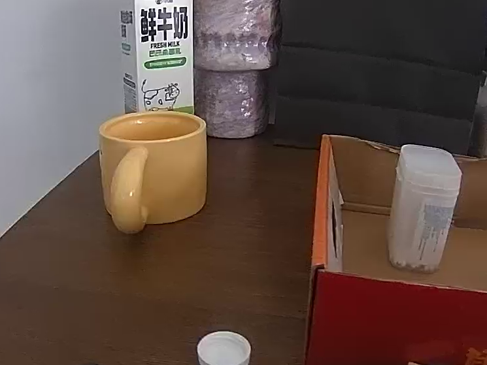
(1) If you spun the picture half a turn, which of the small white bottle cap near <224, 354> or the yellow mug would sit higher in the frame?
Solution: the small white bottle cap
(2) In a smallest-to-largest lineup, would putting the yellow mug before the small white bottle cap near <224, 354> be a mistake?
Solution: yes
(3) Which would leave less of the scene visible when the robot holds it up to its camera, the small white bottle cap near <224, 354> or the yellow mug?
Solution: the yellow mug
